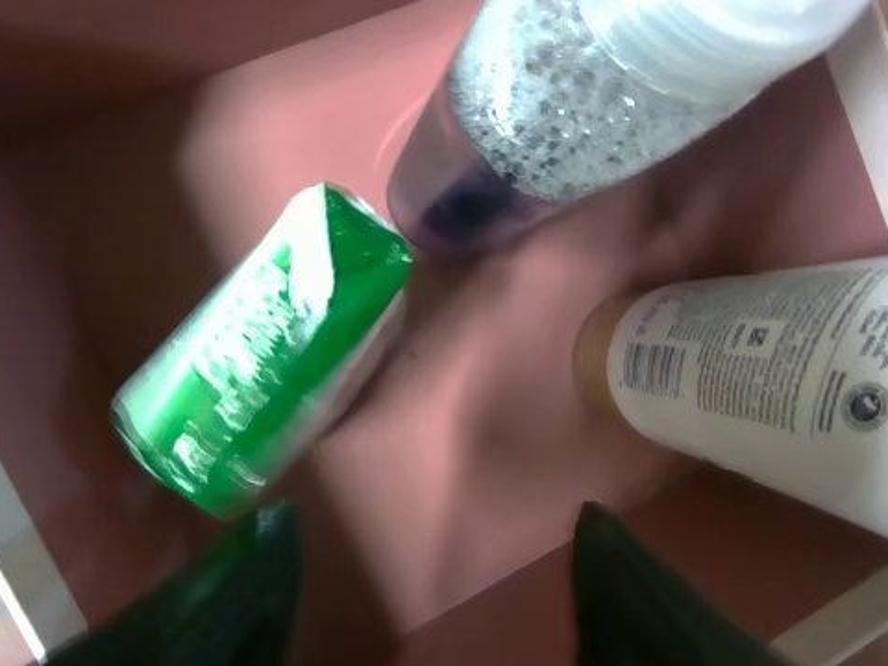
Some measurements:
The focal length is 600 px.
Looking down from my wrist, is the white printed tube off to my left? Reply YES or NO.

NO

Guess how far the white printed tube is from the lens.

10.9 cm

As viewed from the wrist camera, by how much is the white printed tube above or below the gripper's line?

Up by 1.8 cm

